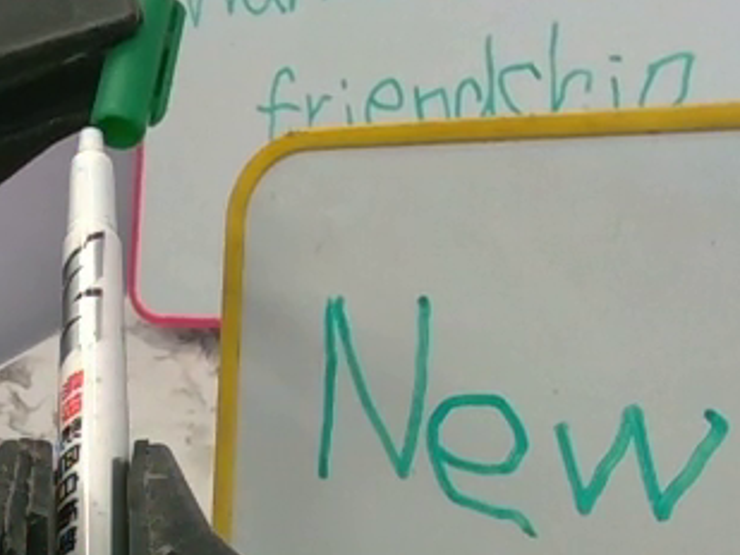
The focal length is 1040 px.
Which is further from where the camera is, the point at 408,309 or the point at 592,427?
the point at 408,309

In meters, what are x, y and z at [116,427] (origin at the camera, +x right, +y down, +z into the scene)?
(-0.035, 0.021, 0.141)

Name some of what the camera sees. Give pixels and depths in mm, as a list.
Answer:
- cap (144,53): 203 mm
- whiteboard (671,233): 253 mm
- white marker (82,352): 149 mm

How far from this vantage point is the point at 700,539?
0.248 metres

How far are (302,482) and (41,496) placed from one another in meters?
0.179

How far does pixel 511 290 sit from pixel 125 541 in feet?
0.523

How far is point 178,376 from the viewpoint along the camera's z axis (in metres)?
0.632

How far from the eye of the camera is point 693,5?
0.545 meters

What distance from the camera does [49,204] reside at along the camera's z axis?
2.384 ft

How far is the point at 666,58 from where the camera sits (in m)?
0.547

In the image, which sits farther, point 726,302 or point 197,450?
point 197,450

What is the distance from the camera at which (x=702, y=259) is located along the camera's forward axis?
25.1 cm

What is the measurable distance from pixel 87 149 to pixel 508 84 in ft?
1.374

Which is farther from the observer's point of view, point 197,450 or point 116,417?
point 197,450

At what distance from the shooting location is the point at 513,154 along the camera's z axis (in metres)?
0.270

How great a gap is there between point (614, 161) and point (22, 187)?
542 millimetres

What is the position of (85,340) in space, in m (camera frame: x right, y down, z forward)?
(-0.043, 0.009, 0.151)

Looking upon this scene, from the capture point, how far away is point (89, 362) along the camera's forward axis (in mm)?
148
